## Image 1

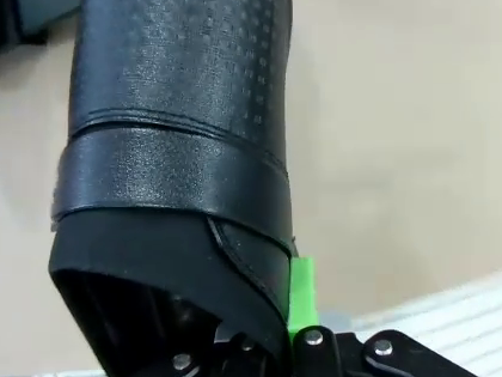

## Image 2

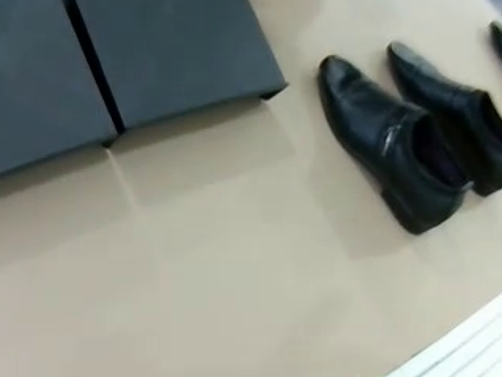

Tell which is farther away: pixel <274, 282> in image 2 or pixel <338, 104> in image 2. Pixel <338, 104> in image 2
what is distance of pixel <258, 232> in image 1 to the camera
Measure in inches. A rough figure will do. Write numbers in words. Four inches
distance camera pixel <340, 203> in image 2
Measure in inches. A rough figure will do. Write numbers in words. Twenty-seven inches
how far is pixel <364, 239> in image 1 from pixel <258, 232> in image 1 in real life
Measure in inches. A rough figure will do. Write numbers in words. Twelve inches
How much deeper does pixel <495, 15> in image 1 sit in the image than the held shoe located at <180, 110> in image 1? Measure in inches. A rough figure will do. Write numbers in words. Eleven inches
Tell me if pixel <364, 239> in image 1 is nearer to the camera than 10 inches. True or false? False
